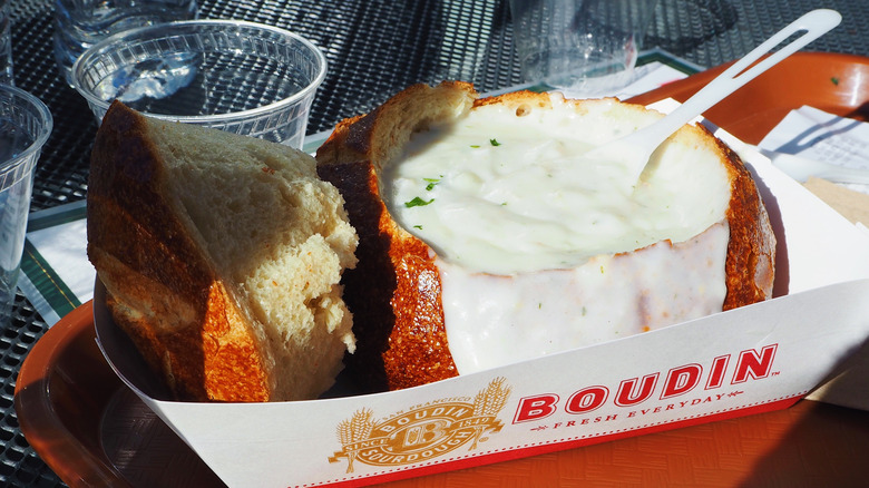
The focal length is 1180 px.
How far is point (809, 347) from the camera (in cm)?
35.5
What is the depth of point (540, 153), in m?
0.399
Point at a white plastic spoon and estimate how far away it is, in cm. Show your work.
Location: (714, 94)
Opposite edges: (585, 158), (835, 11)
Size in pixels = sqrt((835 - 585)**2 + (158 - 11)**2) = 290 px
True size ~ 9.9 cm
Distance from the camera = focal length * true size / size in pixels = 1180 * 9.9 / 290 = 40.3 cm
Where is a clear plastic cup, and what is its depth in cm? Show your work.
Location: (207, 76)
Opposite edges: (74, 65), (319, 85)
Size in pixels = sqrt((319 - 74)**2 + (85 - 65)**2) = 246 px
True size ~ 10.7 cm
Distance from the camera = focal length * true size / size in pixels = 1180 * 10.7 / 246 = 51.3 cm
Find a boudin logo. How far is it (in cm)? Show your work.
Location: (422, 429)
Opposite edges: (329, 458), (503, 407)
Size in pixels = sqrt((503 - 329)**2 + (458 - 407)**2) = 181 px
True size ~ 5.1 cm
Distance from the camera = focal length * true size / size in pixels = 1180 * 5.1 / 181 = 33.2 cm
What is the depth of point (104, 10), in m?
0.556
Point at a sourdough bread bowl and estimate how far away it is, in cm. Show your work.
Location: (530, 232)
Opposite edges: (360, 232), (771, 228)
Size in pixels = sqrt((771 - 360)**2 + (232 - 228)**2) = 411 px
True size ~ 12.7 cm
Distance from the camera = focal length * true size / size in pixels = 1180 * 12.7 / 411 = 36.5 cm
